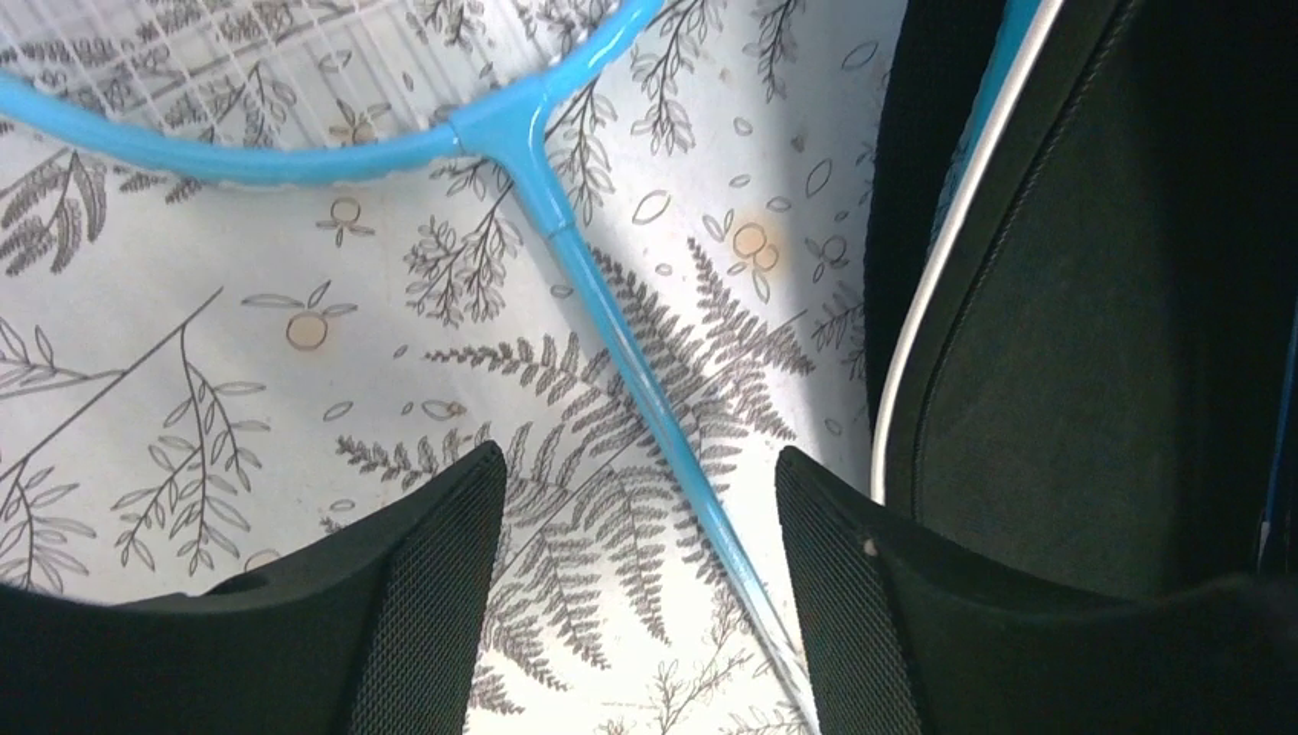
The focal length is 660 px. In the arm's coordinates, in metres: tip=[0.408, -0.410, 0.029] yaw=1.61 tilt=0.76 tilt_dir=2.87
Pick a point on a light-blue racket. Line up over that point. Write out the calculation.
Light-blue racket: pixel (132, 72)
Where the gripper would land: (622, 436)
Gap right in the image ~ -0.098 m
Gap up in the image ~ 0.080 m
Image right, in the arm's axes = (cos(yaw), sin(yaw)) = (cos(1.61), sin(1.61)) = (-0.039, 0.999)
Image up, in the arm's axes = (-sin(yaw), cos(yaw)) = (-0.999, -0.039)
Move = gap right * image right + gap up * image up = -0.098 * (-0.039, 0.999) + 0.080 * (-0.999, -0.039) = (-0.076, -0.101) m
Target = tip + move = (0.408, -0.410) + (-0.076, -0.101) = (0.332, -0.511) m
Length of the move = sqrt((-0.076)**2 + (-0.101)**2) = 0.126 m
Lined up before the move (within 0.02 m)? 0.126 >= 0.02, so no
